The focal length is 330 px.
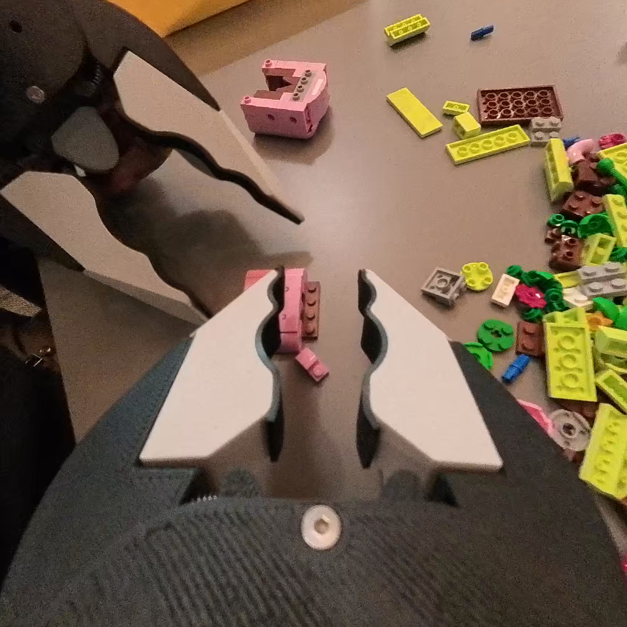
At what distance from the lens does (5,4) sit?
0.391 ft

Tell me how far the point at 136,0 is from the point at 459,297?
362mm

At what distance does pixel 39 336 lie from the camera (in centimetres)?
28.8

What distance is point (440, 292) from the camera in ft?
0.54

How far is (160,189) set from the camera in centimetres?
23.1

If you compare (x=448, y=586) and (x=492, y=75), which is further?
(x=492, y=75)

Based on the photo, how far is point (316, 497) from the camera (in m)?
0.14

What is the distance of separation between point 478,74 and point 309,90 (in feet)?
0.42

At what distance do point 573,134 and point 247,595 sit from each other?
0.891 feet

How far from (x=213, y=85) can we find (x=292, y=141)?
104 millimetres

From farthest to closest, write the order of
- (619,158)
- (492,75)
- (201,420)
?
(492,75)
(619,158)
(201,420)

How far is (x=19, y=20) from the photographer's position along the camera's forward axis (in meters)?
0.12

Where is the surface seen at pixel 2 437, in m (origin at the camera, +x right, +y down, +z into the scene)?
(-0.163, 0.065, 0.181)

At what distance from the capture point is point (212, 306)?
0.19 metres

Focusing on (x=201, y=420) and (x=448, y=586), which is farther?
(x=201, y=420)

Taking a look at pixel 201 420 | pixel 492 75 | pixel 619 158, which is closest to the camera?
pixel 201 420

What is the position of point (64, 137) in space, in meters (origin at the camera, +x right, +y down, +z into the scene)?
(-0.110, -0.078, 0.145)

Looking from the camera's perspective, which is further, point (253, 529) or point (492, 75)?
point (492, 75)

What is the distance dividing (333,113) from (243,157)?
115 mm

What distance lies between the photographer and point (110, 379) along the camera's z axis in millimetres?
181

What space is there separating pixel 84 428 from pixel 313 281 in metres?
0.14

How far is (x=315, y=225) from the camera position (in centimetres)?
19.9

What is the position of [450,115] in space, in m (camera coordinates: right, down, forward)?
(0.095, -0.137, 0.217)
